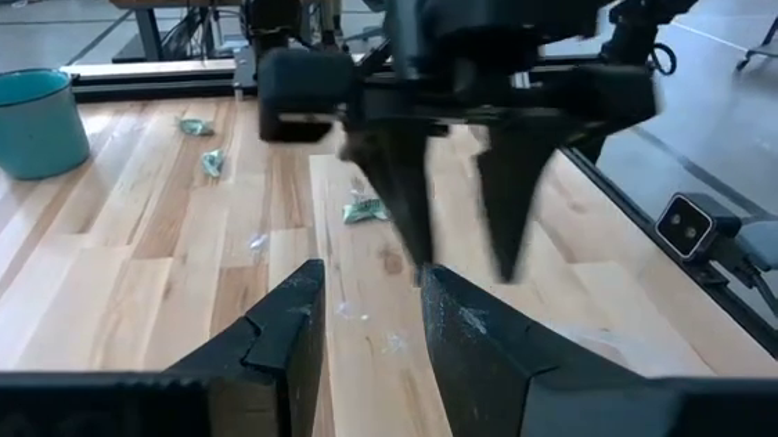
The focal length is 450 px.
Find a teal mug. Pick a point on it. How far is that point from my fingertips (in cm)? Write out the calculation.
Where the fingertips would meet: pixel (379, 287), depth ≈ 11.0 cm
Teal mug: pixel (20, 103), depth ≈ 46.6 cm
Ahead = object depth - fingertip depth = 46.6 - 11.0 = 35.6 cm
Right of the fingertips ≈ -34.4 cm
Down from the fingertips ≈ -13.0 cm
Straight-line distance = √(ahead² + right² + down²) = √(35.6² + (-34.4)² + (-13.0)²) = 51.2 cm
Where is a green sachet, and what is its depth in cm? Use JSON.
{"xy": [213, 158], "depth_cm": 54.6}
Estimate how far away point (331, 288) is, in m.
0.38
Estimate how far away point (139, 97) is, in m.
0.71
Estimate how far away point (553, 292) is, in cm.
36.8
